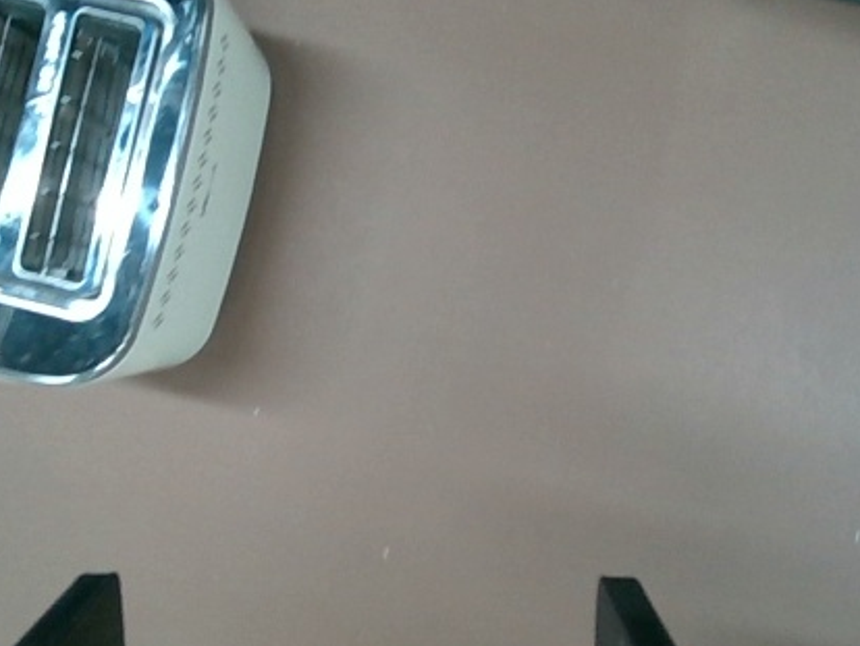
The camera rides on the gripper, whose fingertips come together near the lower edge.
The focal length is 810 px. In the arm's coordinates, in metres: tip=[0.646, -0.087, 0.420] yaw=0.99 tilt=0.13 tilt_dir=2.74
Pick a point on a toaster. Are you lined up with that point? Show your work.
Toaster: at (77, 125)
Spot straight below the gripper: (411, 429)
Gap right in the image ≈ -0.179 m
Gap up in the image ≈ 0.187 m
Image right, in the arm's axes = (cos(yaw), sin(yaw)) = (cos(0.99), sin(0.99)) = (0.549, 0.836)
Image up, in the arm's axes = (-sin(yaw), cos(yaw)) = (-0.836, 0.549)
Move = gap right * image right + gap up * image up = -0.179 * (0.549, 0.836) + 0.187 * (-0.836, 0.549) = (-0.255, -0.047) m
Target = tip + move = (0.646, -0.087) + (-0.255, -0.047) = (0.391, -0.134) m
Distance to move = sqrt((-0.255)^2 + (-0.047)^2) = 0.259 m
Lined up (within 0.02 m)? 0.259 >= 0.02, so no
